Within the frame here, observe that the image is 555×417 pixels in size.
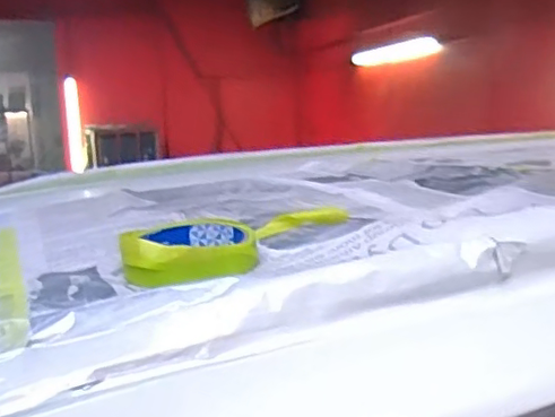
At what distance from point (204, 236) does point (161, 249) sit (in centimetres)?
8.3

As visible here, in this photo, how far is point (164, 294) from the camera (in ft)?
1.153

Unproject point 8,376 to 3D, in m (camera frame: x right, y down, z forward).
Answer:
(-0.120, 0.075, 0.291)

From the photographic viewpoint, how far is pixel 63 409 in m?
0.275

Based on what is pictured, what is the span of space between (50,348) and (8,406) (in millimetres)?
39

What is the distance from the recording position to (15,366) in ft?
0.975

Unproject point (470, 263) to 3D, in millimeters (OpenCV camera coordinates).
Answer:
(105, 31, 378)

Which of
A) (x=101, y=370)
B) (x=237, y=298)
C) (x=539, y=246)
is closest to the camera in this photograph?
(x=101, y=370)

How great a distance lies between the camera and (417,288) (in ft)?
1.174

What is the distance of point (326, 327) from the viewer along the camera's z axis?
33.3 cm

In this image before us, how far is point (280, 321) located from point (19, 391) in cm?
12.5

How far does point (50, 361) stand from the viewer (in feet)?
0.987

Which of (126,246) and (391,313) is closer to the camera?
(391,313)

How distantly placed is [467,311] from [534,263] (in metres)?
0.067

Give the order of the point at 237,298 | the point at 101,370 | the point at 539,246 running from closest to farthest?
the point at 101,370, the point at 237,298, the point at 539,246

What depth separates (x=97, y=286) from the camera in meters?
0.419

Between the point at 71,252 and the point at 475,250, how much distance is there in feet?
0.968

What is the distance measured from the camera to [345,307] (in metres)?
0.342

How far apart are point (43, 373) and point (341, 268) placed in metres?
0.160

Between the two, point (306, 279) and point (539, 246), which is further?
point (539, 246)

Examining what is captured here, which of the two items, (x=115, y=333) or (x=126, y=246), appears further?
(x=126, y=246)

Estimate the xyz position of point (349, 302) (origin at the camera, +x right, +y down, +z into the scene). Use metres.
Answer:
(0.037, 0.048, 0.345)

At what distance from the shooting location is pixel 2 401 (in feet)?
0.914
